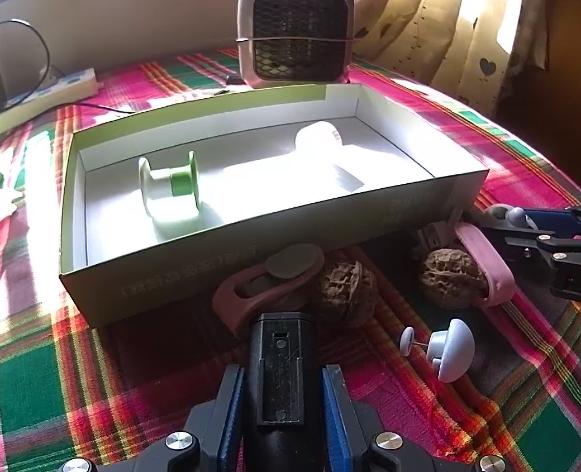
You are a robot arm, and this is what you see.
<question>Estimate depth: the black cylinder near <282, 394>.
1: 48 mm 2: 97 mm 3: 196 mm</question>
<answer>2</answer>
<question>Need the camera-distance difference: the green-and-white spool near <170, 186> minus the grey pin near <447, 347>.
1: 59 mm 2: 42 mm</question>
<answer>1</answer>
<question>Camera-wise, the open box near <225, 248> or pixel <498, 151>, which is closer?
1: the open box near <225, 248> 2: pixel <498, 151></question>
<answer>1</answer>
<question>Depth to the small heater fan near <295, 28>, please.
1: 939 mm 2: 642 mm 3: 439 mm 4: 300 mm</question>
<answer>4</answer>
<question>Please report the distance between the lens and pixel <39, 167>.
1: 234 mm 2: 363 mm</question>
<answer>1</answer>
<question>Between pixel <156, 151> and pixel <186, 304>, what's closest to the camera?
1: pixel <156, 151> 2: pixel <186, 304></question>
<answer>2</answer>
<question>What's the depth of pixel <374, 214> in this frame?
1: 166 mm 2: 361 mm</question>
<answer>1</answer>
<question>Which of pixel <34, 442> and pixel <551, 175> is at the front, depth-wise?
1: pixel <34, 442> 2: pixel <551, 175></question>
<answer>1</answer>
